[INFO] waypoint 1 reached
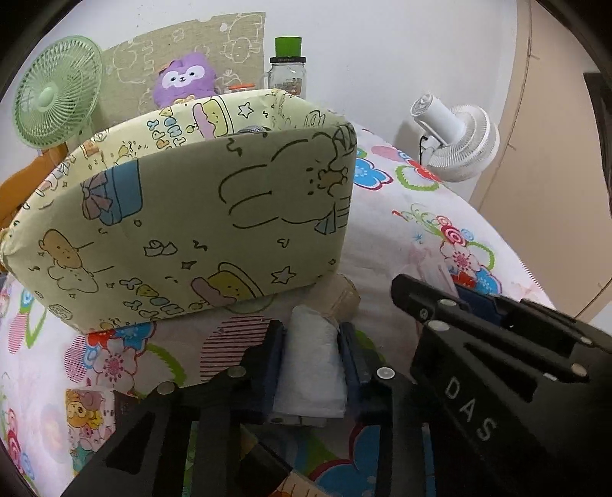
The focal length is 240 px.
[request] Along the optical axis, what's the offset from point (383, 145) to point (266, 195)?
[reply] -248 mm
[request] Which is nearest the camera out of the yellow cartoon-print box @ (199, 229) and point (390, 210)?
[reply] The yellow cartoon-print box @ (199, 229)
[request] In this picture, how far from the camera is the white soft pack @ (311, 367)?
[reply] 92 mm
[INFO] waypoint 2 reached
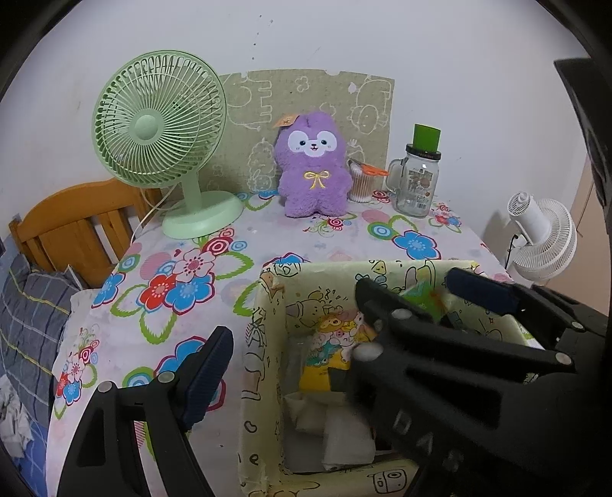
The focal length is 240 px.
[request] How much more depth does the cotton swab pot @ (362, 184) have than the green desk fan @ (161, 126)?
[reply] 234 mm
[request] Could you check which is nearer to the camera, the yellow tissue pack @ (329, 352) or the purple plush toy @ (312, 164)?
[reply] The yellow tissue pack
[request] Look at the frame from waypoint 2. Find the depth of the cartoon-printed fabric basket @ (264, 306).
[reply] 147 mm
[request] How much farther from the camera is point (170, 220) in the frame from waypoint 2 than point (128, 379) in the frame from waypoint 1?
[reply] 289 mm
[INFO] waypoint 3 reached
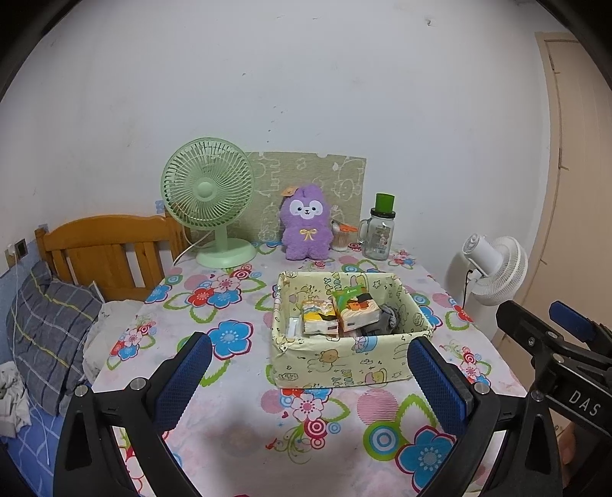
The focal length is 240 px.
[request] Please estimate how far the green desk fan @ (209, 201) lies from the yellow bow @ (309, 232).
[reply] 271 mm
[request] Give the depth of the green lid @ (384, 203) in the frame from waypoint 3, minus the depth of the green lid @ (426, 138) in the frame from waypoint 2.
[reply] 252 mm
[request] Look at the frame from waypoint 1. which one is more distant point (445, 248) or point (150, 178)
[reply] Point (445, 248)
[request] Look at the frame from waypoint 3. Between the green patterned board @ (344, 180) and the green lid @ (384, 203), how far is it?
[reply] 163 mm
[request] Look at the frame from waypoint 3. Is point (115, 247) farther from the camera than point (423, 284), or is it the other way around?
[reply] Point (115, 247)
